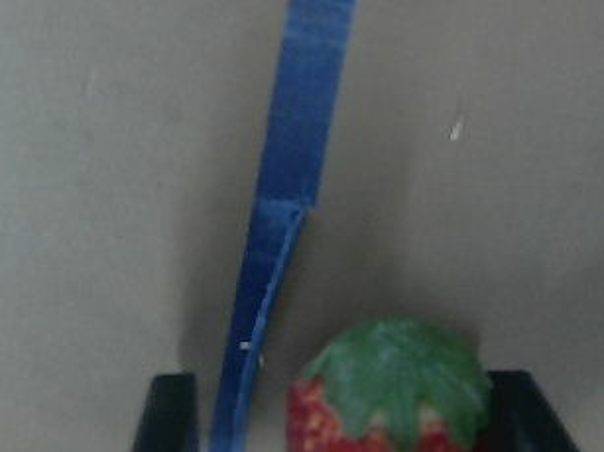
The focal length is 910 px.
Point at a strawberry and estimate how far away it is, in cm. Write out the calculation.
Location: (388, 417)
Endpoints: (287, 429), (484, 434)
Size in the image = √((484 - 287)² + (434 - 429)²) = 197 px
True size ≈ 3.0 cm
Depth = focal length × true size / size in the image = 910 × 3.0 / 197 = 13.9 cm
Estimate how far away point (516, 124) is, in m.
0.15
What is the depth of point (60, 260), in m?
0.15
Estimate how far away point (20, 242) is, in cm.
15.0
